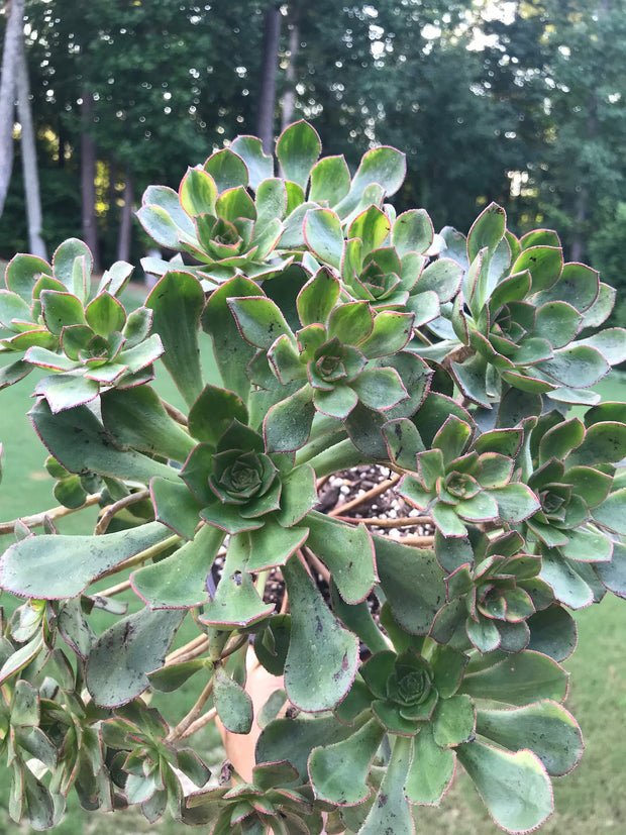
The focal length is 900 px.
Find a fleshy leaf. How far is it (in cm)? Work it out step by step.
Position in the image: (316, 648)
Edges: (296, 557), (326, 709)
Span in the image = sqrt((326 - 296)**2 + (709 - 557)**2) = 155 px
Physical span ~ 6.1 cm
Depth = focal length * physical span / span in the image = 900 * 6.1 / 155 = 35.4 cm
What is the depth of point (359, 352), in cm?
34.8
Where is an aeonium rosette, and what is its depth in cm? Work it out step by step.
Position in the image: (227, 510)
Edges: (205, 619), (241, 403)
Span in the image = sqrt((241 - 205)**2 + (619 - 403)**2) = 219 px
Physical span ~ 8.7 cm
Depth = focal length * physical span / span in the image = 900 * 8.7 / 219 = 35.8 cm
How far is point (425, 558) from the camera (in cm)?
37.9
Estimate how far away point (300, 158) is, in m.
0.47
